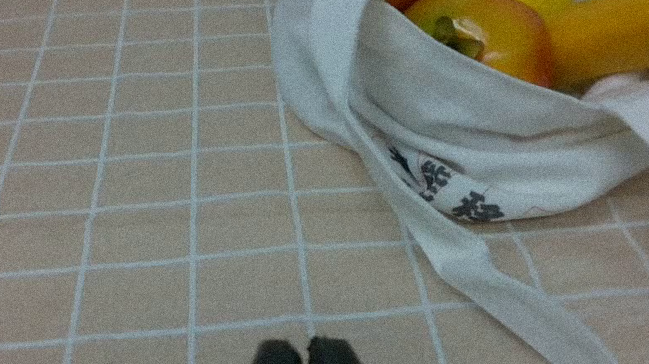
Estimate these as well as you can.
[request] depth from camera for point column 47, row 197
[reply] 348 millimeters
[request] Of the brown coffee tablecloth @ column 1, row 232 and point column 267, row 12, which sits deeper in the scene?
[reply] point column 267, row 12
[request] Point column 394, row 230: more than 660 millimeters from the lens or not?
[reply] no
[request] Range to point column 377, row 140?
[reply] 343 millimeters
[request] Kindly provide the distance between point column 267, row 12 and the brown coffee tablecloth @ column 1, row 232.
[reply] 232 millimeters
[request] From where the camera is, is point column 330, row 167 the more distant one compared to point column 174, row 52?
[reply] no
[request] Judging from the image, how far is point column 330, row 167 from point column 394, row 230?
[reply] 52 millimeters
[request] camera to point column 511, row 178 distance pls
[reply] 321 millimeters
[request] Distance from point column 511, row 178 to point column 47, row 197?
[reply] 210 millimeters
